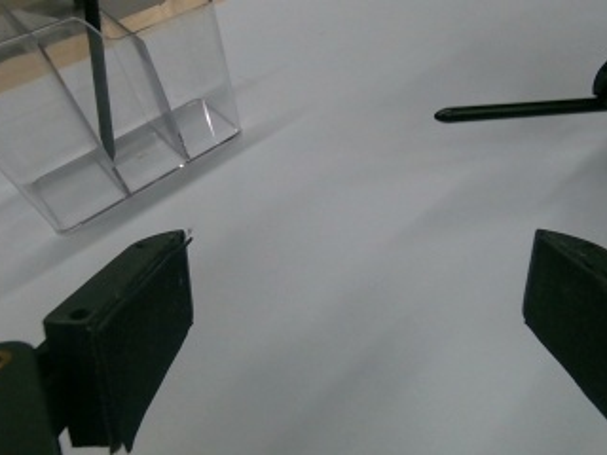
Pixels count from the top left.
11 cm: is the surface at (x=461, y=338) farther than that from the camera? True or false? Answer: True.
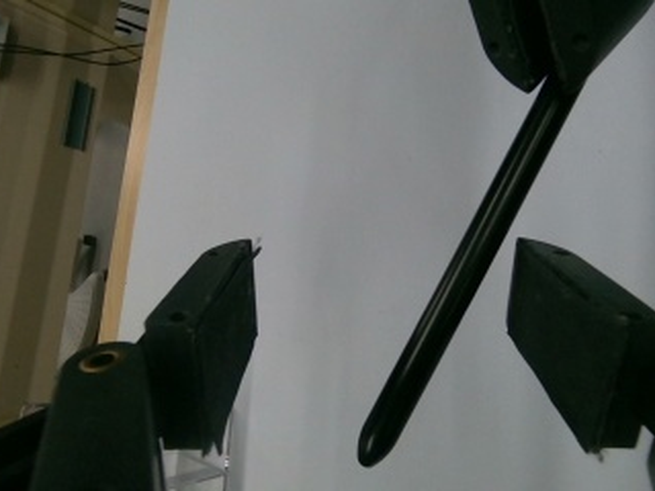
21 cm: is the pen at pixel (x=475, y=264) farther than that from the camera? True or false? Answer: False.
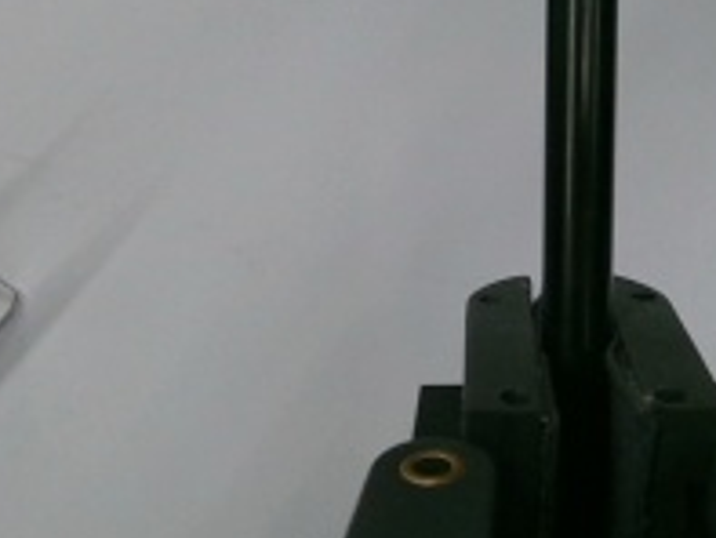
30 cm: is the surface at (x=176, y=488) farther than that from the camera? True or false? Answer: False.
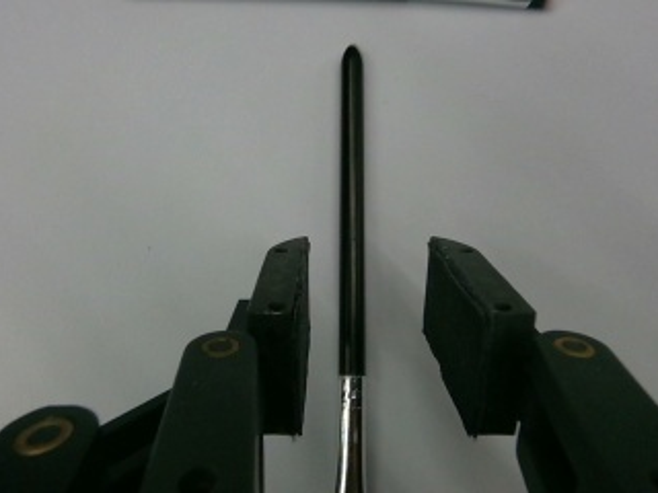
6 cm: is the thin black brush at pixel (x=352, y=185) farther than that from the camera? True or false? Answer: True.
